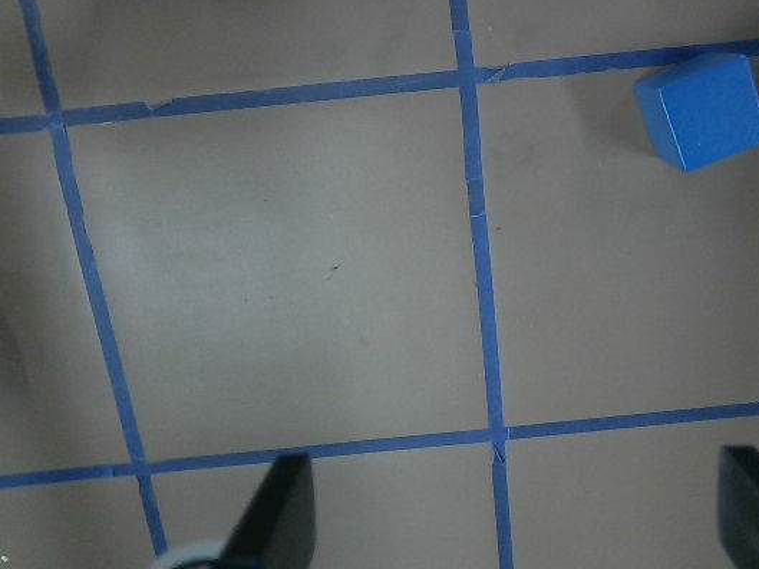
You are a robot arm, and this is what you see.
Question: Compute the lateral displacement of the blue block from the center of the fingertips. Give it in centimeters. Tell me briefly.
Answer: Maybe 11.3 cm to the right.

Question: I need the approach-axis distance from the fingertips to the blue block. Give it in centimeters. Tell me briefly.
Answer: I'd say 20.4 cm.

